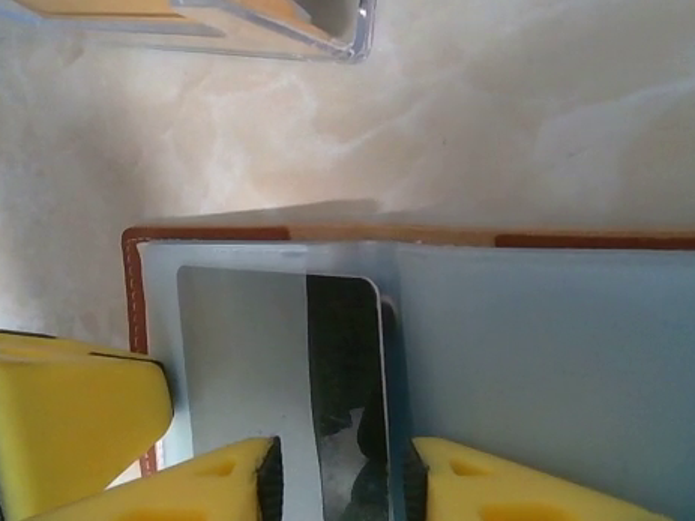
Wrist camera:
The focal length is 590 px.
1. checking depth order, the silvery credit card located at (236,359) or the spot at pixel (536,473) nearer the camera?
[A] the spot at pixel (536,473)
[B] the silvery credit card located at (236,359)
[A]
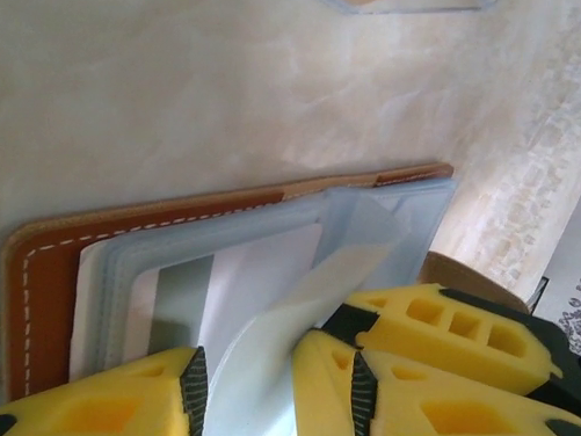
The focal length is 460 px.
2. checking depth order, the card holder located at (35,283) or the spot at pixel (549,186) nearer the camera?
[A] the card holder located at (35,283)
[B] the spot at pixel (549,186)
[A]
